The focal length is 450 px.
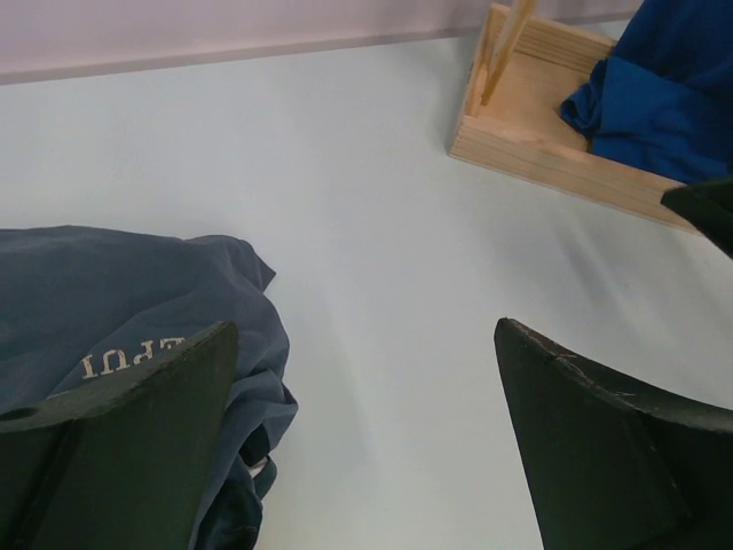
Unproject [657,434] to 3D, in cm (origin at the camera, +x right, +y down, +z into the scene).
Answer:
(4.3, 2.3, 6.6)

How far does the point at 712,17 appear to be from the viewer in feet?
1.61

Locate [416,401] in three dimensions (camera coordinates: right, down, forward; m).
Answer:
(0.041, 0.110, 0.399)

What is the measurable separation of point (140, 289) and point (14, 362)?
0.09 metres

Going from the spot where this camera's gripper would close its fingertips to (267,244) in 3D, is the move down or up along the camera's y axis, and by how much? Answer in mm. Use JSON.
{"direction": "up", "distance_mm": 51}

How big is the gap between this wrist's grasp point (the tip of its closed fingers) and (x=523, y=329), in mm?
51

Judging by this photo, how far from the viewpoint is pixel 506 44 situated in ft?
1.61

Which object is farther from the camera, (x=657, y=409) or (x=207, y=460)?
(x=207, y=460)

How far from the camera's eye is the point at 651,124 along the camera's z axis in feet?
1.72

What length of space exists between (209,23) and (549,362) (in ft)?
1.95

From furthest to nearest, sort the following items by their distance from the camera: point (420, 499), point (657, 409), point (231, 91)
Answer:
1. point (231, 91)
2. point (420, 499)
3. point (657, 409)

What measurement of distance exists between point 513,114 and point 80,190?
1.657ft

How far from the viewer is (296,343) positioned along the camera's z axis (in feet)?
1.34

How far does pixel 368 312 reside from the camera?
1.410 feet

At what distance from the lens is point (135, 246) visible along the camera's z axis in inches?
13.77

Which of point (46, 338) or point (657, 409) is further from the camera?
point (46, 338)

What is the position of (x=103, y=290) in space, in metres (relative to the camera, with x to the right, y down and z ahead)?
(-0.199, 0.009, 0.331)

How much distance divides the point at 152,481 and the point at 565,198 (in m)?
0.53

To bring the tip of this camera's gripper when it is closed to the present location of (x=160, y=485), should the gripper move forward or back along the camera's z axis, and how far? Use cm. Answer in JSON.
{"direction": "back", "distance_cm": 5.4}

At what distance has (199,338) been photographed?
0.12 metres

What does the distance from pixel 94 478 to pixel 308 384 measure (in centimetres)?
32.6

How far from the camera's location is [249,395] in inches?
11.93

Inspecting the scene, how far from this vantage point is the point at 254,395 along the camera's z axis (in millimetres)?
309

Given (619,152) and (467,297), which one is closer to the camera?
(467,297)

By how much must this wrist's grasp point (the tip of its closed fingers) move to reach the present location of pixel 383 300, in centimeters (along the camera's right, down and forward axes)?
(1.4, 0.4, 28.8)

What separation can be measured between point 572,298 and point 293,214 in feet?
1.00

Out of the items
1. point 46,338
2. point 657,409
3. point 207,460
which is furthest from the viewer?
point 46,338
